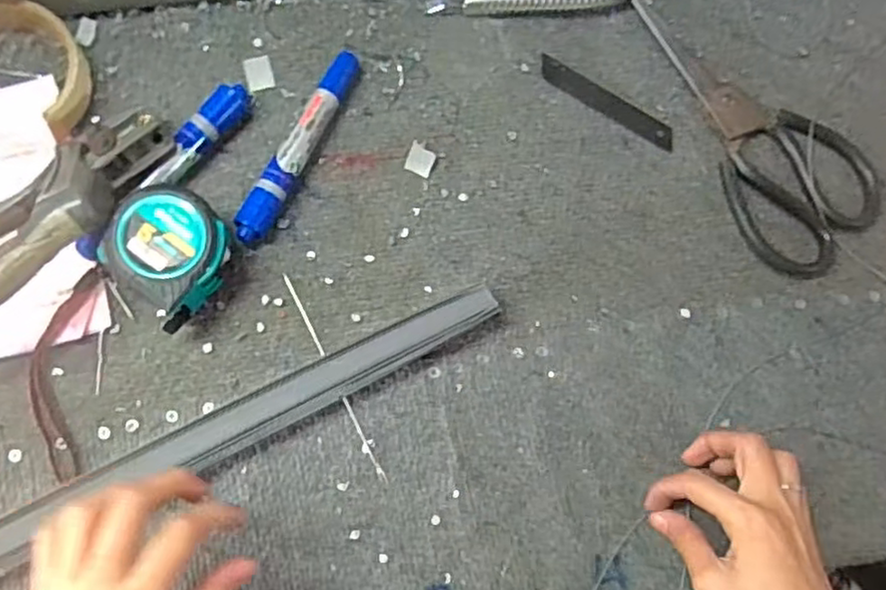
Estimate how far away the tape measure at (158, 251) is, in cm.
38.5
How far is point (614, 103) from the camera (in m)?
0.439
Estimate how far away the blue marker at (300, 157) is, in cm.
41.6
